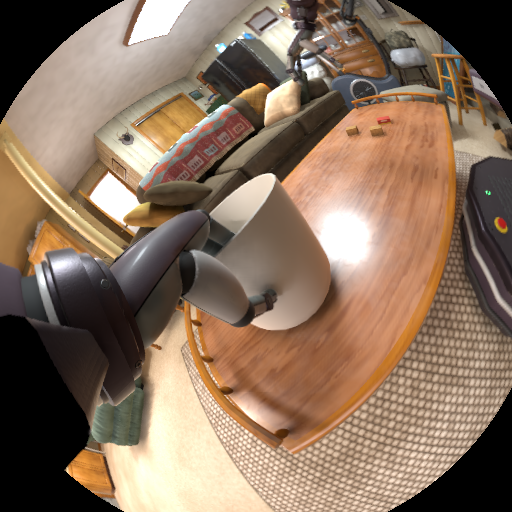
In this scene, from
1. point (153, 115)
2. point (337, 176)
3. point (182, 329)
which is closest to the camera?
point (337, 176)

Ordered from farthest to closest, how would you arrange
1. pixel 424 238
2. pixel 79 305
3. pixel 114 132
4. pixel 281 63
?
pixel 114 132
pixel 281 63
pixel 424 238
pixel 79 305

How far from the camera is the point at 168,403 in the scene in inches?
30.93

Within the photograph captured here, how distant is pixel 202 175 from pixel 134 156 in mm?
1941

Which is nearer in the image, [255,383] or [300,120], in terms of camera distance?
[255,383]

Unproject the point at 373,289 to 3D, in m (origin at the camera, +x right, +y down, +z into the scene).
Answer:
(0.173, 0.049, 0.211)

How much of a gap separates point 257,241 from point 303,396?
0.23 m

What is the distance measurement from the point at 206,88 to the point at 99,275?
4.31m

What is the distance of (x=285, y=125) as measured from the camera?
0.80 m

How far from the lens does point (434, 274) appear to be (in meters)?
0.15

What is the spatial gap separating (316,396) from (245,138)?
5.092 ft

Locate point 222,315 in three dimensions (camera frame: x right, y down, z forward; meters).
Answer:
(-0.020, 0.035, 0.097)

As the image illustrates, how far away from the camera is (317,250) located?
217 millimetres

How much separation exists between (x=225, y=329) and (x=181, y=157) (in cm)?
115.9

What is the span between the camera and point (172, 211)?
78.1 centimetres

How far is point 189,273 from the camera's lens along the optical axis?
0.258 ft

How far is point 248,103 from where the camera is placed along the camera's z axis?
103.5 centimetres

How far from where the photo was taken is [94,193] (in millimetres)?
2730

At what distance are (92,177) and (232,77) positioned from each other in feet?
10.12

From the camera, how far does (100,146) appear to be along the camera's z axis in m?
1.62

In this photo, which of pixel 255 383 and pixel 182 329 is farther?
pixel 182 329

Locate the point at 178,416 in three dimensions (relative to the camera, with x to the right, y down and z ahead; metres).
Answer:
(-0.487, 1.008, 0.676)

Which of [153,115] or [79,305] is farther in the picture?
[153,115]
